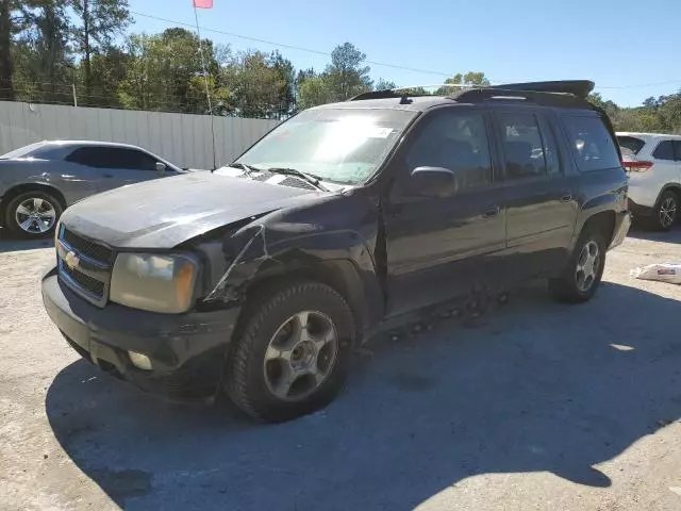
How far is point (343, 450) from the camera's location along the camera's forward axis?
3.01 meters

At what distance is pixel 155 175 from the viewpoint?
9695 millimetres

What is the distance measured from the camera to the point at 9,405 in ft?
11.1

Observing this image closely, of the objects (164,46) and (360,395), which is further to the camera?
(164,46)

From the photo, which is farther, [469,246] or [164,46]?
[164,46]

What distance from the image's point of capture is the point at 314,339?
3.30 metres

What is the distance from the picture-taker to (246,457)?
292 cm

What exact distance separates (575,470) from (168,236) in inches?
91.3

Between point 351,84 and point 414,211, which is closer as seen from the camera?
point 414,211

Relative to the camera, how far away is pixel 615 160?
5.91m

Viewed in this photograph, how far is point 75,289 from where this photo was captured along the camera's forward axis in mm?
3213

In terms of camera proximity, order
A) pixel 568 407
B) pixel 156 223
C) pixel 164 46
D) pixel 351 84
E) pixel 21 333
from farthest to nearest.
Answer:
pixel 351 84 → pixel 164 46 → pixel 21 333 → pixel 568 407 → pixel 156 223

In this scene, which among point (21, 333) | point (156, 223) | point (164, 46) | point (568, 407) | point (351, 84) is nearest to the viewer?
point (156, 223)

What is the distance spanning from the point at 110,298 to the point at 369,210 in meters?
1.52

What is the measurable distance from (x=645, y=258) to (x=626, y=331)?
12.7ft

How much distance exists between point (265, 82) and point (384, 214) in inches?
1694

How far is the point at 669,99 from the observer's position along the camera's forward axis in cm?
5491

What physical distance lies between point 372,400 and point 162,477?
1.34m

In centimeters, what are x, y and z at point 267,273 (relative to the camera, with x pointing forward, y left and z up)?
(296, 37, -9)

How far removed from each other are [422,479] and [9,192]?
7.84 metres

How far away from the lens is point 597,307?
5707 mm

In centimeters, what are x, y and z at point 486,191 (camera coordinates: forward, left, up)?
(425, -107, 47)

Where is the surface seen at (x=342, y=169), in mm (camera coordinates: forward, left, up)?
(3711, -10, 548)
